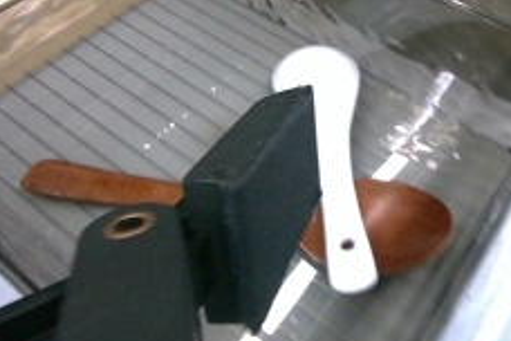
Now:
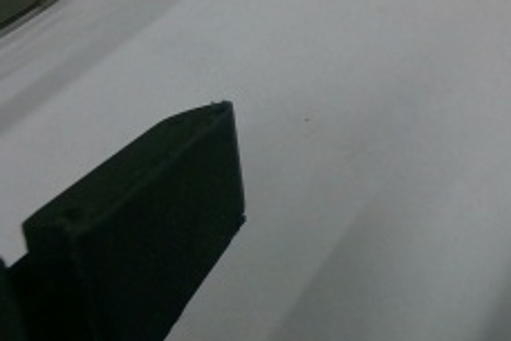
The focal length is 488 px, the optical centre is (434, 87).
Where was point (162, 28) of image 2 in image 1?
out of view
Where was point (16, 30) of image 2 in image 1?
out of view
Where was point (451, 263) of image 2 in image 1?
out of view
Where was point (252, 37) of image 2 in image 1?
out of view
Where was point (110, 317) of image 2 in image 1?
on the gripper
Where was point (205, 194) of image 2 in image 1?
on the gripper
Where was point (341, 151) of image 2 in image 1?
out of view
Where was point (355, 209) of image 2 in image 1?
out of view
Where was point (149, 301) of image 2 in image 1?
on the gripper
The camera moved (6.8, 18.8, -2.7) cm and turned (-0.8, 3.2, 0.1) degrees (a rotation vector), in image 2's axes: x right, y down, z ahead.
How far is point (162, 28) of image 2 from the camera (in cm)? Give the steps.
Same point in image 1: out of view, so can't triangulate
Depth by eye ≈ 16.1 cm
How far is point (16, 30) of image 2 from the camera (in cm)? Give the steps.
Same point in image 1: out of view, so can't triangulate
Depth by eye ≈ 15.4 cm
